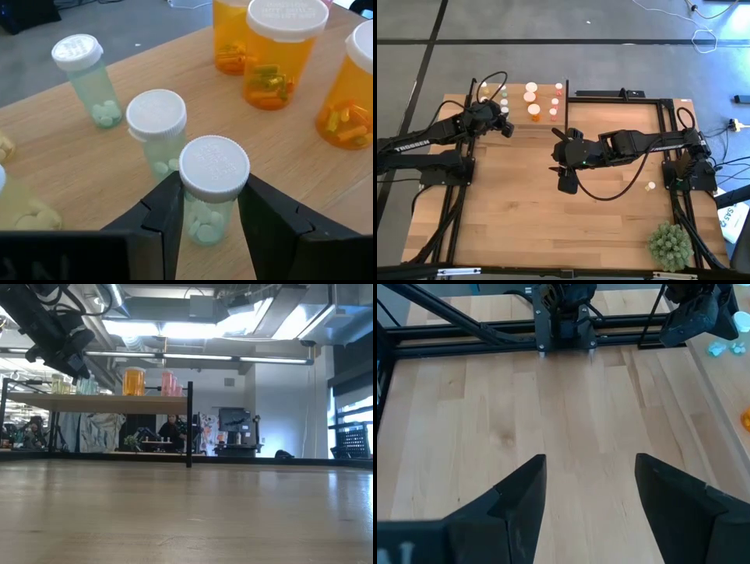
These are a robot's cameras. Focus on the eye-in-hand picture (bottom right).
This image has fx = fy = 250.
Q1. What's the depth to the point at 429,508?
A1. 15.1 in.

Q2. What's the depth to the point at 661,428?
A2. 18.2 in.

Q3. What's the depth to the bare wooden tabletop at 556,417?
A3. 18.3 in.

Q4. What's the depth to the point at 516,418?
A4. 18.2 in.

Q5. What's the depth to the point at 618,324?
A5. 22.2 in.

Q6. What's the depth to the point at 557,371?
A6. 20.3 in.

